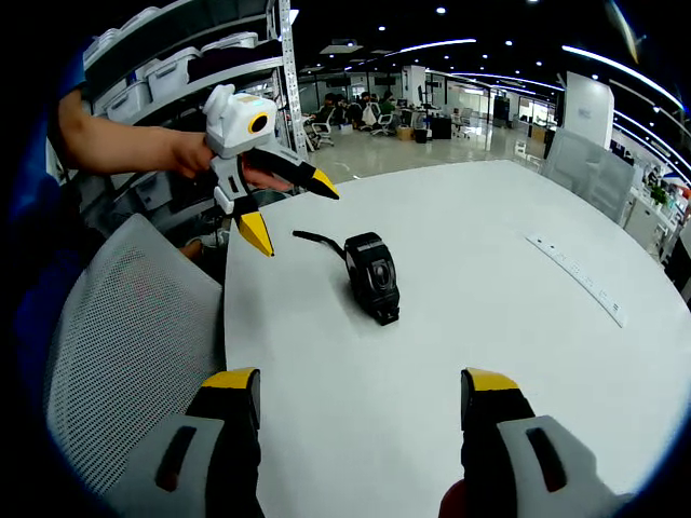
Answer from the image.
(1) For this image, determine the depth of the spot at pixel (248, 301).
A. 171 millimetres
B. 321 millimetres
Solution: B
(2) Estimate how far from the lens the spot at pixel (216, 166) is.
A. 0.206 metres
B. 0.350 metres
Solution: A
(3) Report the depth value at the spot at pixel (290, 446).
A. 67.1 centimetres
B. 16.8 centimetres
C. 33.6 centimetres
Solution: B
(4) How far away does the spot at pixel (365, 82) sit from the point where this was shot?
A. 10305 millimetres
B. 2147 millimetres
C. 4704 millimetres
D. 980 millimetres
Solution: C
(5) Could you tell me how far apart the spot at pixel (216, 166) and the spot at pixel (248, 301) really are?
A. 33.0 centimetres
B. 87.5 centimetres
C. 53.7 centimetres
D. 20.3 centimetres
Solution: D
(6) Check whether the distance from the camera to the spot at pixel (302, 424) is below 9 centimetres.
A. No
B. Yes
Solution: A
